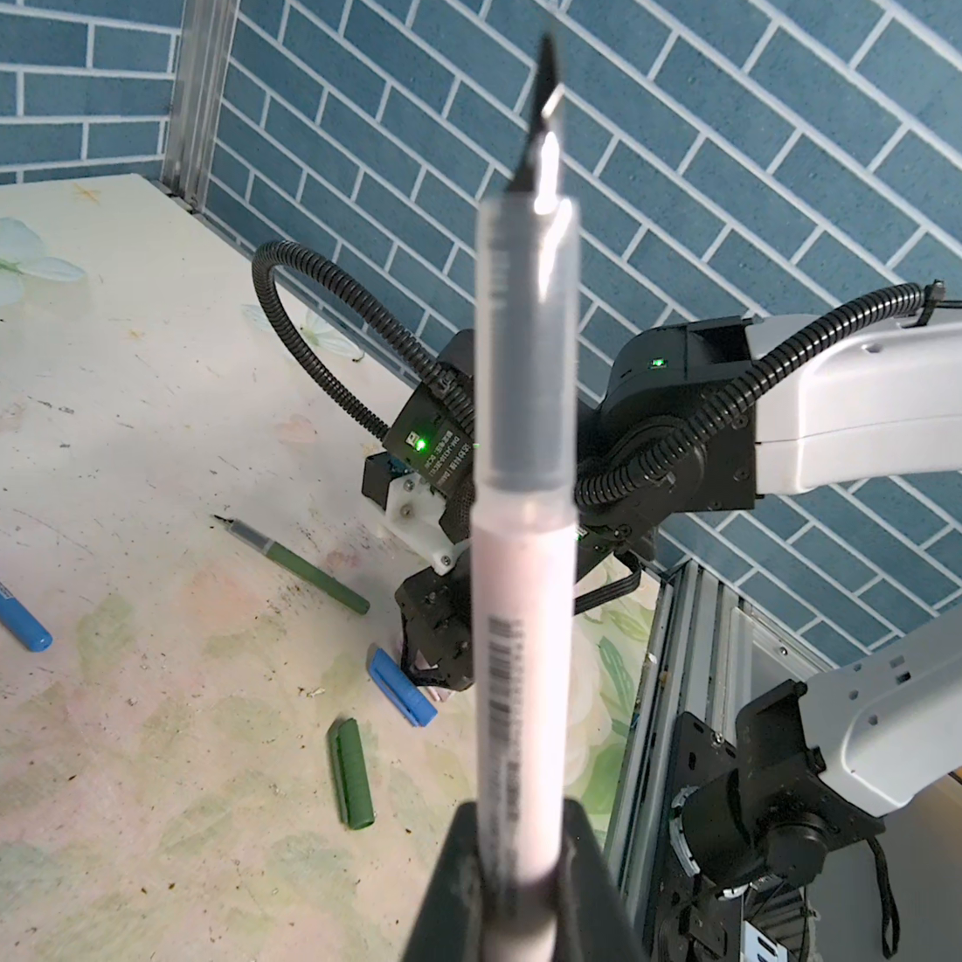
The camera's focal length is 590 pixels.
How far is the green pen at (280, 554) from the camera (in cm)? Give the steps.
Actual span ≈ 12.2 cm
Opposite edges: (219, 515), (367, 610)
Span in pixels = sqrt((367 - 219)^2 + (610 - 515)^2) = 176 px
Depth = focal length * actual span / span in pixels = 590 * 12.2 / 176 = 40.9 cm
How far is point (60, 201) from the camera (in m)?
0.545
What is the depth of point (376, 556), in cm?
47.0
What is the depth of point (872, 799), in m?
0.328
